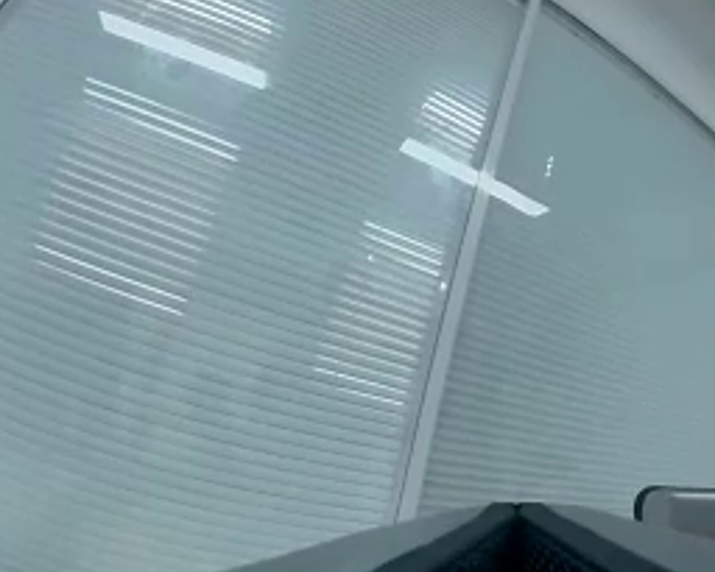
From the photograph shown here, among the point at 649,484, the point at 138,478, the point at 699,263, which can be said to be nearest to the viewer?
the point at 138,478

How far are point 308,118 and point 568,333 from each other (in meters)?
0.699

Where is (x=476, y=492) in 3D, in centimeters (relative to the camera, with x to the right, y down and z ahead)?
(20.7, 39.9, 73.4)

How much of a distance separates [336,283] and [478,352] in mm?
301

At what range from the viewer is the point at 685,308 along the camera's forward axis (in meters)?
0.926

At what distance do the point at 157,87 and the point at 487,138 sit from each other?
669 millimetres

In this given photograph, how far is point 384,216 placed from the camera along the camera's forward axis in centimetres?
81.2

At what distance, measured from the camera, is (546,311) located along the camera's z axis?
0.836 meters

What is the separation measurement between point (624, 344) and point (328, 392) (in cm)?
69.3

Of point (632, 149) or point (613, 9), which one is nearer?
point (632, 149)

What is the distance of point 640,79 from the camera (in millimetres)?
1065

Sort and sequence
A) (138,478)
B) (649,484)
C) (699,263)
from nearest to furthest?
(138,478), (649,484), (699,263)

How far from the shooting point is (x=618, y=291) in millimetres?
884

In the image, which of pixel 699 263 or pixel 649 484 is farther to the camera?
pixel 699 263

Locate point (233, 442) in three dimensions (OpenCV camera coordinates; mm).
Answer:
(-210, 248, 691)

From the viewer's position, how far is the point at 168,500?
654mm

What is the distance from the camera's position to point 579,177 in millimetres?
926

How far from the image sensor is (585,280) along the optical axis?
2.856ft

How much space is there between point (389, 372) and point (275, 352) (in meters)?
0.200

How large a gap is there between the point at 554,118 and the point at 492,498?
0.910 m

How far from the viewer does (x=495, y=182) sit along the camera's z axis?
0.868 metres

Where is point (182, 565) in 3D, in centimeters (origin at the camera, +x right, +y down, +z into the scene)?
(-31.1, 43.8, 63.5)

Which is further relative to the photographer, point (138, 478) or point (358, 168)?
point (358, 168)
